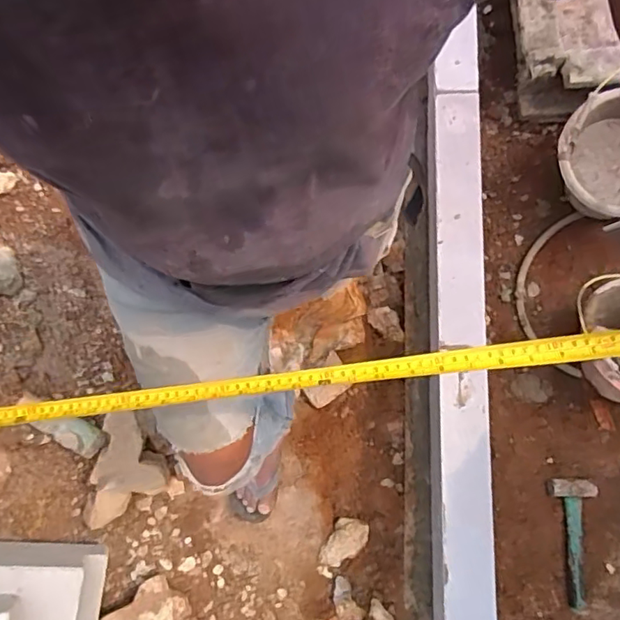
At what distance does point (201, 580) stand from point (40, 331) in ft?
2.108

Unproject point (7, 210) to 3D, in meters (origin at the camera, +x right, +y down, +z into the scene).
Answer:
(-0.614, -0.202, 1.143)

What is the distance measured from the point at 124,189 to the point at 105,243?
23.5 centimetres

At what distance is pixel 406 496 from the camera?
132.1cm

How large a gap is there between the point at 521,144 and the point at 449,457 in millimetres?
920

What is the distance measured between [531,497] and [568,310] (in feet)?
1.582

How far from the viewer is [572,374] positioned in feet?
4.433

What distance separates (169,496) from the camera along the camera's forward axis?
1.207 m

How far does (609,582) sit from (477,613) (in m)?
0.412

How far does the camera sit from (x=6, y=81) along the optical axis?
0.758ft

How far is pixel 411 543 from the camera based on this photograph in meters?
1.290

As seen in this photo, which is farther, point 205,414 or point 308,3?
point 205,414

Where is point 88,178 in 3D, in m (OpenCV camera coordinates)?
(-0.126, -0.075, 0.320)

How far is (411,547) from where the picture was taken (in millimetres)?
1288

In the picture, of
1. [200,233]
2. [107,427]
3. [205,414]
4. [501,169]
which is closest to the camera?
[200,233]

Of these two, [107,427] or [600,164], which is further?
[600,164]

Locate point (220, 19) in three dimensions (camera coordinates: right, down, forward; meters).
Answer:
(-0.033, -0.106, 0.205)

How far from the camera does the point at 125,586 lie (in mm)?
1169

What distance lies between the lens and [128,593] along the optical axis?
116.3cm

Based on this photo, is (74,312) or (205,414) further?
(74,312)

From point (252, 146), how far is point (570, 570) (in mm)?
1316

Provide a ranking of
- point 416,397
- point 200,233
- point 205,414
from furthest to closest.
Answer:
point 416,397 > point 205,414 > point 200,233

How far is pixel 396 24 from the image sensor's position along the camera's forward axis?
23.3 centimetres
